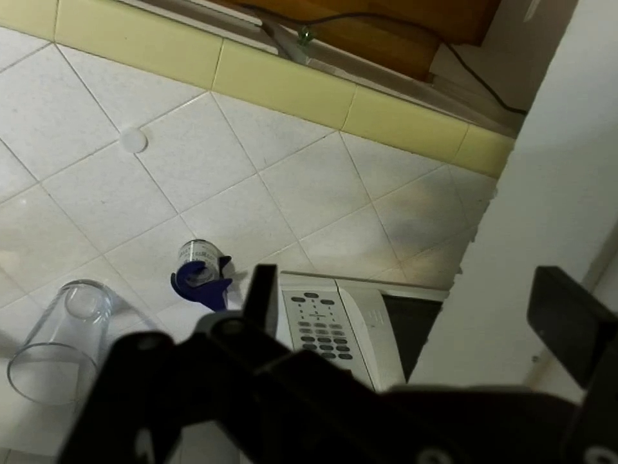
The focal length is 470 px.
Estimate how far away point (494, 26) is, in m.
1.354
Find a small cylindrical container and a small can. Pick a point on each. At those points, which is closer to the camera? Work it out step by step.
Small cylindrical container: at (53, 363), depth ≈ 49.9 cm
Small can: at (199, 250), depth ≈ 57.0 cm
Comparison: 49.9 < 57.0
Answer: small cylindrical container
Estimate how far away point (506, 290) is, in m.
0.221
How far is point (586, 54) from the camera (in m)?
0.193
